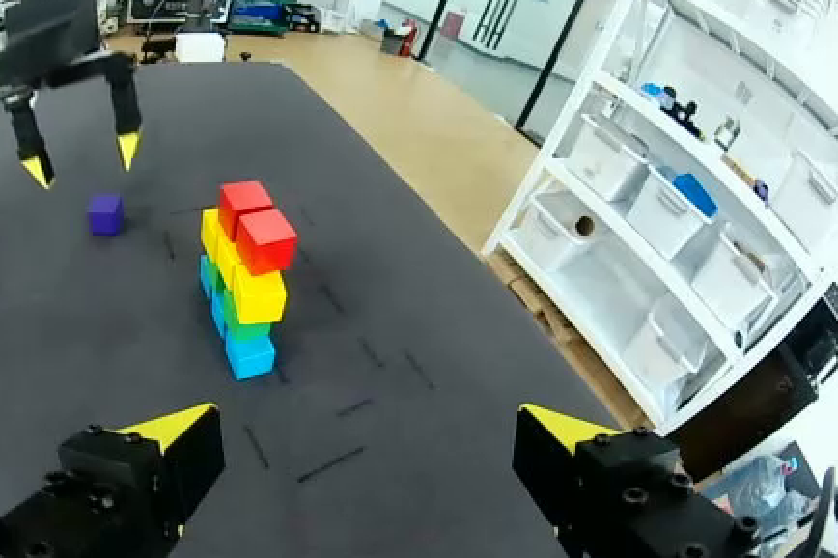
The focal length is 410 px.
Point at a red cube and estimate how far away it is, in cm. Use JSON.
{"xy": [265, 234], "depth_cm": 25.4}
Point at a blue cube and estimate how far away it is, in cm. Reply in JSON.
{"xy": [251, 358], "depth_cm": 29.0}
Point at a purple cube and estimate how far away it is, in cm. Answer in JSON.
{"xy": [107, 205], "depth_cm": 33.4}
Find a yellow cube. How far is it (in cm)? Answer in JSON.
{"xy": [261, 296], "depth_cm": 26.5}
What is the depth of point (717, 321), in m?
1.034
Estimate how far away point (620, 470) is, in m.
0.063
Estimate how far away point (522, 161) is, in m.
2.829
